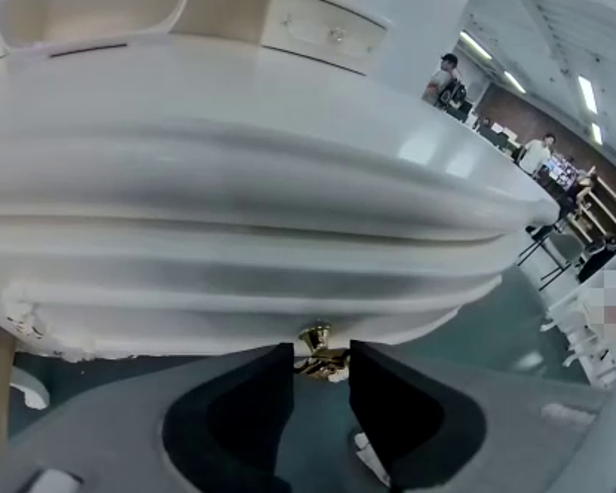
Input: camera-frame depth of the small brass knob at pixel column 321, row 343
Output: 105 millimetres, roughly.
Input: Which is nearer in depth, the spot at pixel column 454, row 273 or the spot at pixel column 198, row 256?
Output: The spot at pixel column 198, row 256 is nearer.
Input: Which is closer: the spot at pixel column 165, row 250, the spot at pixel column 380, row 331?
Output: The spot at pixel column 165, row 250.
